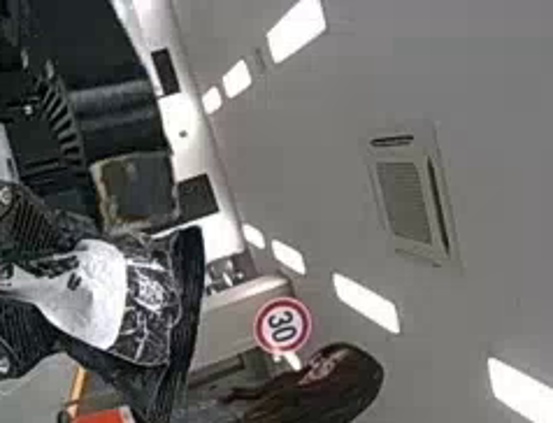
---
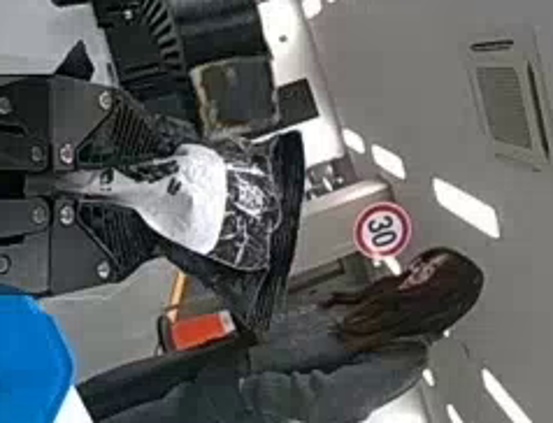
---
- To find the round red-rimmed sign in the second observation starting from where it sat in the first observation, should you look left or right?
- Right
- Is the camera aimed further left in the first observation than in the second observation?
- No
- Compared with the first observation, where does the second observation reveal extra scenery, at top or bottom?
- Bottom
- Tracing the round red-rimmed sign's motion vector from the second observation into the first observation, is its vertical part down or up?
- Down
